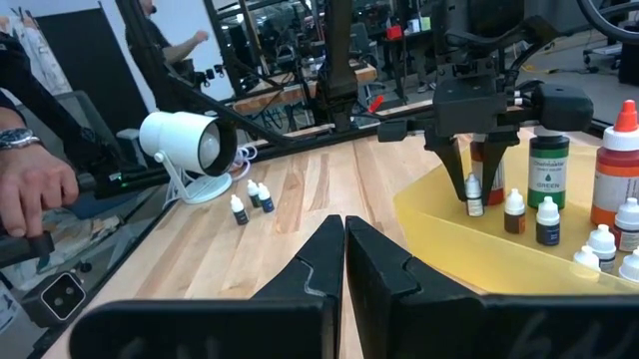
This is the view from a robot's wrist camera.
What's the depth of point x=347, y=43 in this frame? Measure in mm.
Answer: 624 mm
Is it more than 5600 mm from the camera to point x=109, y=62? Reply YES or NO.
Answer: NO
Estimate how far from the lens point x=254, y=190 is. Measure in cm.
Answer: 53.2 cm
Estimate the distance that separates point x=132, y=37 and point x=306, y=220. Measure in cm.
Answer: 52.7 cm
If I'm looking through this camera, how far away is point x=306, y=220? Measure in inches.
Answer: 18.5 in
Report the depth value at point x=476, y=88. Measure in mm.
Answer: 273 mm
